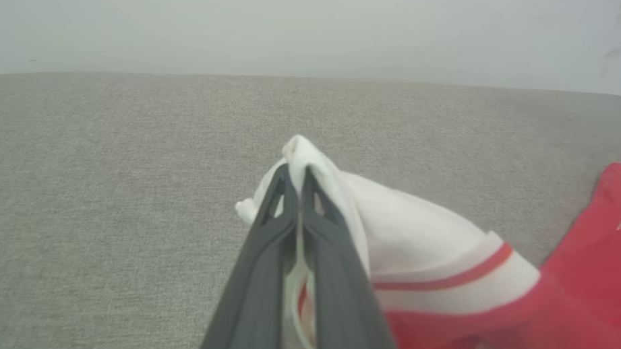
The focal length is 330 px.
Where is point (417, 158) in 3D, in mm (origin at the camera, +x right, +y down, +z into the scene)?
(98, -15, 300)

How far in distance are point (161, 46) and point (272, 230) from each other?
0.58 meters

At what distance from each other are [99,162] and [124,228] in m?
0.08

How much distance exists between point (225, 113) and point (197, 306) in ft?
0.66

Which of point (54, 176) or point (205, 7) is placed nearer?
point (54, 176)

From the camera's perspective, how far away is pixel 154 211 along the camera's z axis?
23.1cm

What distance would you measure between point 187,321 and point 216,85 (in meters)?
0.29

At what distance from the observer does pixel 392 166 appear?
0.29 metres

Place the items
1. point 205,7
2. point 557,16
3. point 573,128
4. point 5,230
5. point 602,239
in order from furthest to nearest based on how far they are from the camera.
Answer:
point 557,16 > point 205,7 > point 573,128 > point 602,239 > point 5,230

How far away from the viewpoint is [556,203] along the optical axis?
0.27 meters

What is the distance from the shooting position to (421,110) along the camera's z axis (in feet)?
1.25

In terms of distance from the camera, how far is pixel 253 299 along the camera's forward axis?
0.06 metres

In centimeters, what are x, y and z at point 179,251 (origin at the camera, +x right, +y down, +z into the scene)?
(-8.2, 4.8, 21.1)

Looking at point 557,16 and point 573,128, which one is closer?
point 573,128

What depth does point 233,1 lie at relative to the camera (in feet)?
1.69

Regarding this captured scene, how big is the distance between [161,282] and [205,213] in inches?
2.11

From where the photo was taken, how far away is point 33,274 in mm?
192

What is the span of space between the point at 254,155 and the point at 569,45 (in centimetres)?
71.7

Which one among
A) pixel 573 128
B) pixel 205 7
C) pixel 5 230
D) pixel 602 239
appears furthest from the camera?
pixel 205 7

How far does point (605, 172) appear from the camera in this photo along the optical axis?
299 millimetres

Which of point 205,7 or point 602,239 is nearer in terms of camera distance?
point 602,239

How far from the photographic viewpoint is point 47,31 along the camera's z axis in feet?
1.69

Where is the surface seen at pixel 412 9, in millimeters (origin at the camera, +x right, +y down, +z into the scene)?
(179, -290, 552)
